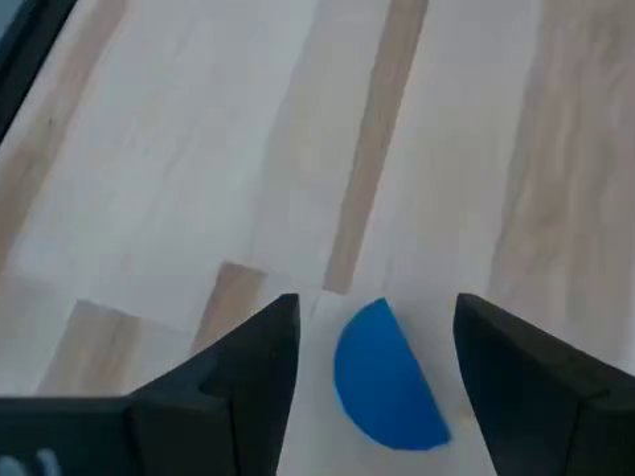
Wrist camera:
For a straight-on approach to the blue half-round block at column 368, row 365, what lateral and vertical repositioning does the gripper need first? A rough figure will do.

left: 0.00 meters / down: 0.02 meters

